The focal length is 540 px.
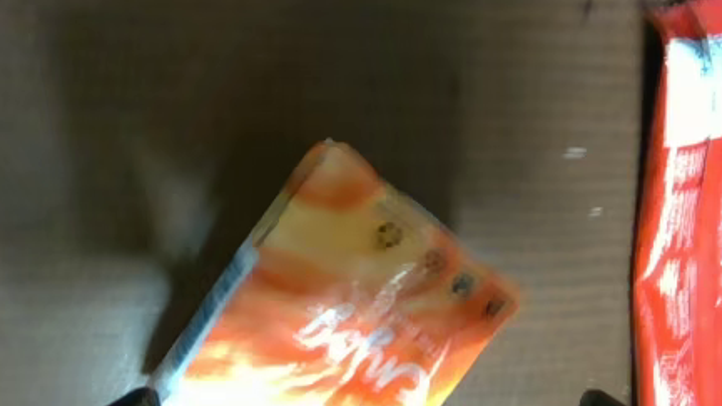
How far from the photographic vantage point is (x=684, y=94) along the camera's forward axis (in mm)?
126

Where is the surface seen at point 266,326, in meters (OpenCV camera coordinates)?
(-0.018, 0.023, 0.100)

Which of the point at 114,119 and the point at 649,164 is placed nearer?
the point at 114,119

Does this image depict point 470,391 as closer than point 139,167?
No

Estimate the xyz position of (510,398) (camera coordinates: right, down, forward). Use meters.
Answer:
(0.042, 0.055, 0.149)

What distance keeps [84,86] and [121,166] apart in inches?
0.68

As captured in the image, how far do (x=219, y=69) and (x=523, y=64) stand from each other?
70 millimetres

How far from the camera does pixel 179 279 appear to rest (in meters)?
0.122

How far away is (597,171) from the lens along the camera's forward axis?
141 millimetres

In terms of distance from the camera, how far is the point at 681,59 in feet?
0.408

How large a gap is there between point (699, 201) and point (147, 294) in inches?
5.36

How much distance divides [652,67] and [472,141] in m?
0.052

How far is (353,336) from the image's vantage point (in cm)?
10.2

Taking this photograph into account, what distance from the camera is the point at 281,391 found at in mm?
104

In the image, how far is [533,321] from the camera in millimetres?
146

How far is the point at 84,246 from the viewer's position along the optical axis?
0.381 ft

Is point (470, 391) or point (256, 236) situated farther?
point (470, 391)

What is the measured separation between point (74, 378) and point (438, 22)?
0.115 m

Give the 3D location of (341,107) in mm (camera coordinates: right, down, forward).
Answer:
(-4, -21, 123)

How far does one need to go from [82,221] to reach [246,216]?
3.4 centimetres

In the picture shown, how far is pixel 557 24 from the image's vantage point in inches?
5.12
